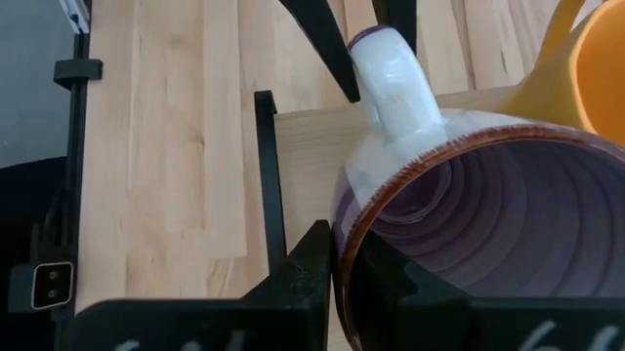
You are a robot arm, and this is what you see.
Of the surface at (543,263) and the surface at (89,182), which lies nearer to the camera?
The nearer one is the surface at (543,263).
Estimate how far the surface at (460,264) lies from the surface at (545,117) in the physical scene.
Straight line: 7 centimetres.
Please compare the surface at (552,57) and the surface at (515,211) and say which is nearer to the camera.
The surface at (515,211) is nearer the lens.
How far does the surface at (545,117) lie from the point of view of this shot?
The depth is 13 centimetres.
